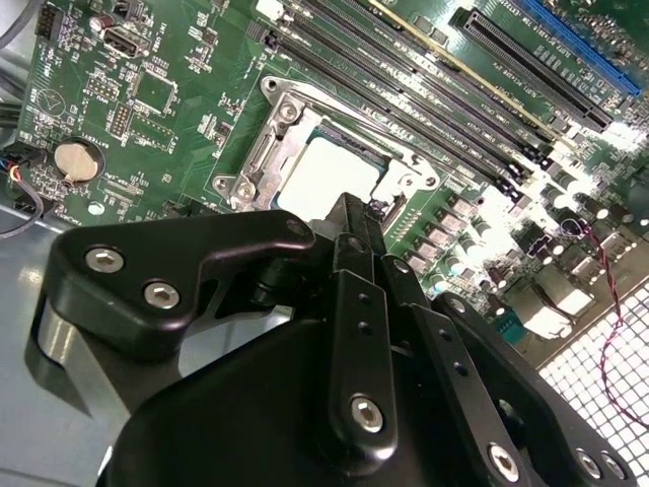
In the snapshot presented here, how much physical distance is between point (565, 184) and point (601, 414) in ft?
0.39

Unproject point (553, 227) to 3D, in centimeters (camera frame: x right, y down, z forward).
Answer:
(13.1, -0.8, 22.7)

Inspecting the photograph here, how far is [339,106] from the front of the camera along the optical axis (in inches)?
7.40

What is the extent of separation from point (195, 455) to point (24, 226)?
19.3 centimetres

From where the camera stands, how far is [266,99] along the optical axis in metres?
0.19

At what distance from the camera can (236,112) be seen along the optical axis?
190 millimetres

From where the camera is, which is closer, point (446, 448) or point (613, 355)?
point (446, 448)

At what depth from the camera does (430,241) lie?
0.23 meters

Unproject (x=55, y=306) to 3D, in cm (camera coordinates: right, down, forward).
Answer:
(-4.6, 1.1, 6.8)

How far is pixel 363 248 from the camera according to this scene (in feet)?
0.41

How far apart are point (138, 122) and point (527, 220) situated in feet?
0.70

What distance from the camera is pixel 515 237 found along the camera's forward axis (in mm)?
232

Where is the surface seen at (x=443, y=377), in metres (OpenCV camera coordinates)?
(0.024, 0.027, 0.079)

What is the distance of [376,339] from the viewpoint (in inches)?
3.22

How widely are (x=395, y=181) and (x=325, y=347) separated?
0.14 m

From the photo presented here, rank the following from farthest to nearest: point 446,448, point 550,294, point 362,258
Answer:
point 550,294
point 362,258
point 446,448

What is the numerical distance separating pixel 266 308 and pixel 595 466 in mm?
80

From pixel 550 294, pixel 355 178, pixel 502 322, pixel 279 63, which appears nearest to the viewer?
pixel 279 63

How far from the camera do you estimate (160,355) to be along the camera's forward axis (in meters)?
0.07

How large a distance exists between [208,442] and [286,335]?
0.03m

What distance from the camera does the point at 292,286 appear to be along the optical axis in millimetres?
110

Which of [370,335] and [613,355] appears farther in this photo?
[613,355]

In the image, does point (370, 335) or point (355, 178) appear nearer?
point (370, 335)
